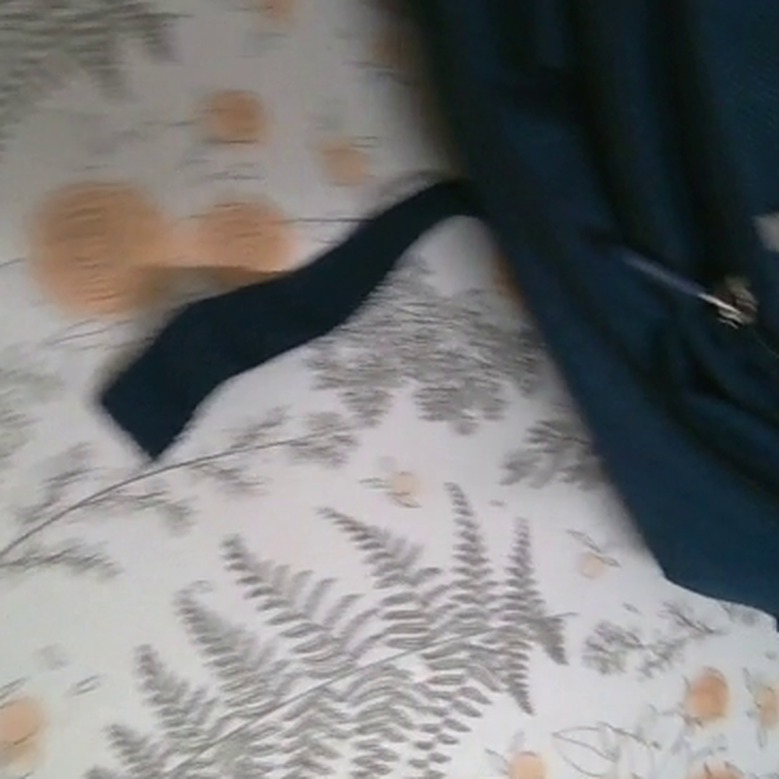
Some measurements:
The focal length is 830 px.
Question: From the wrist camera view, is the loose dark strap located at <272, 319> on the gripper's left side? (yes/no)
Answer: Yes.

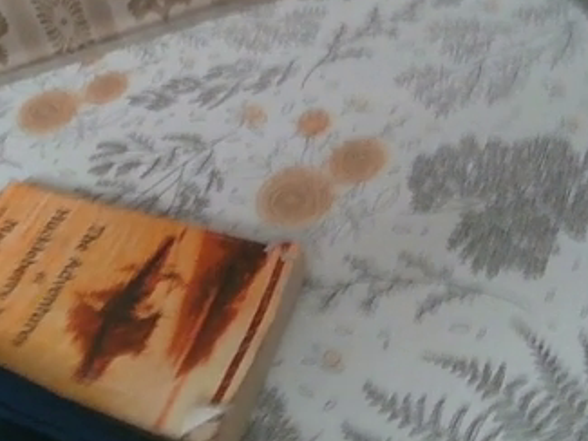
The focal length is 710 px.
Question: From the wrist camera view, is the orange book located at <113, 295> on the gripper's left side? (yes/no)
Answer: Yes.

